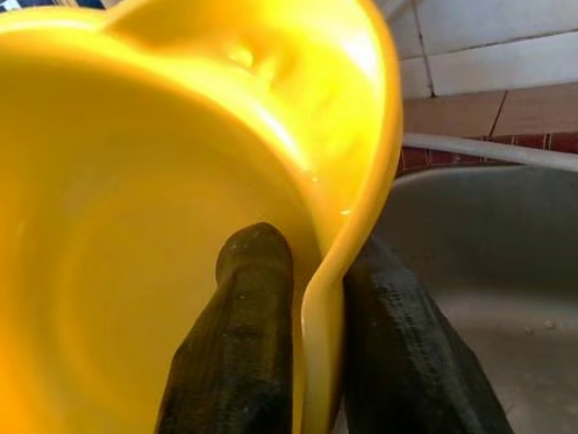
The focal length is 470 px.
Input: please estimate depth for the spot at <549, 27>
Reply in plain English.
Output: About 12.6 inches from the camera.
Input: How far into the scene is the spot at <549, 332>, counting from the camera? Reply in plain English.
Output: I'd say 14.2 inches.
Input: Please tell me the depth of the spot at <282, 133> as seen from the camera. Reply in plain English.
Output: Its depth is about 3.2 inches.
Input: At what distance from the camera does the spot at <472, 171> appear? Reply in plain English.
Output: Looks like 12.4 inches.
